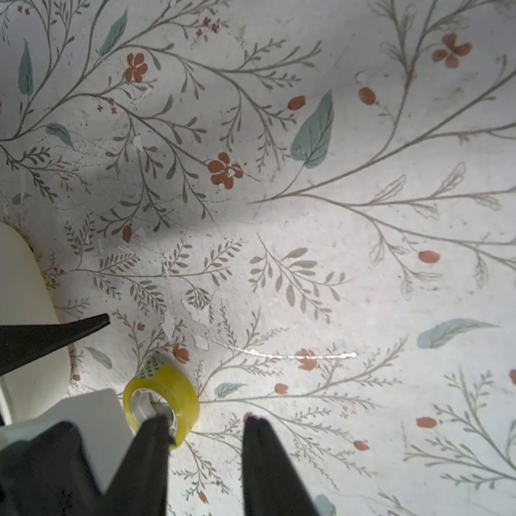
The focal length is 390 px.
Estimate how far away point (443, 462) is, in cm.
18.9
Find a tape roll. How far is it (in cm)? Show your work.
Location: (158, 391)
Endpoints: (132, 379), (194, 424)
Apparent size = sqrt((194 - 132)^2 + (424 - 379)^2) = 77 px
Real size ≈ 4.7 cm
Depth = focal length * real size / apparent size = 390 * 4.7 / 77 = 23.8 cm
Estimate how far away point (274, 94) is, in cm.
18.8
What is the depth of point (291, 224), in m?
0.20
